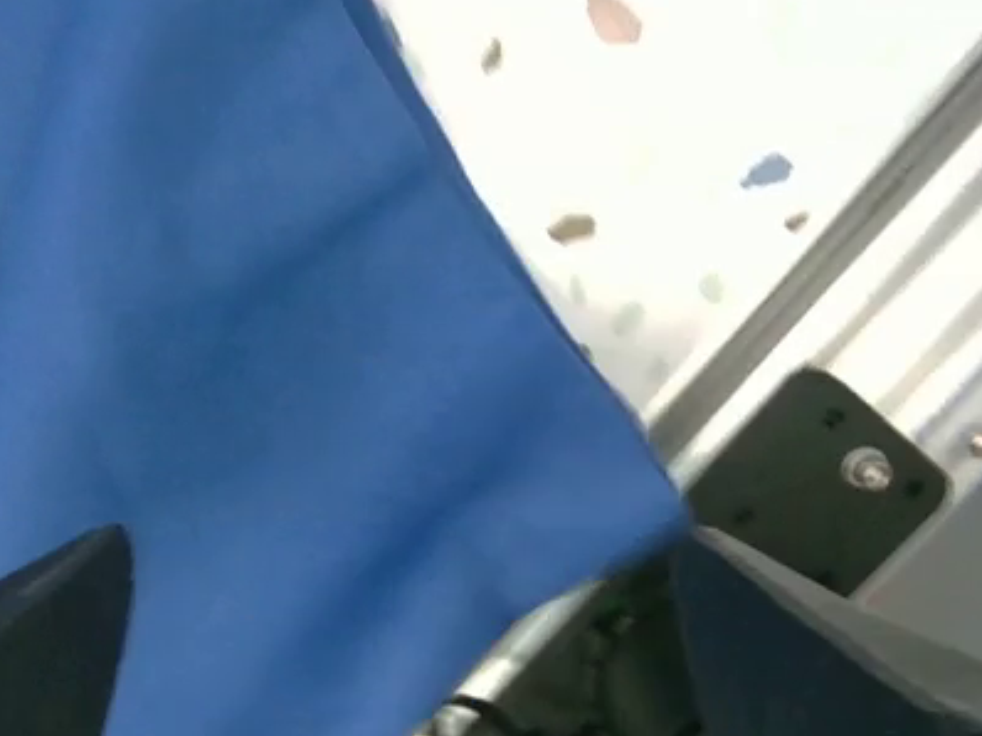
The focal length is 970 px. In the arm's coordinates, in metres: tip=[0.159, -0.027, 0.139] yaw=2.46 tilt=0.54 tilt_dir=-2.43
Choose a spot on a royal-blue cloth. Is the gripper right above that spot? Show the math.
Royal-blue cloth: at (38, 201)
Spot straight below the gripper: (357, 342)
Gap right in the image ≈ -0.083 m
Gap up in the image ≈ 0.040 m
Image right, in the arm's axes = (cos(yaw), sin(yaw)) = (cos(2.46), sin(2.46)) = (-0.777, 0.630)
Image up, in the arm's axes = (-sin(yaw), cos(yaw)) = (-0.630, -0.777)
Move = gap right × image right + gap up × image up = -0.083 × (-0.777, 0.630) + 0.040 × (-0.630, -0.777) = (0.039, -0.083) m
New position = tip + move = (0.159, -0.027) + (0.039, -0.083) = (0.198, -0.110) m
Length of the move = √(0.039² + (-0.083)²) = 0.092 m
Lined up (within 0.02 m)? 0.092 ≥ 0.02, so no
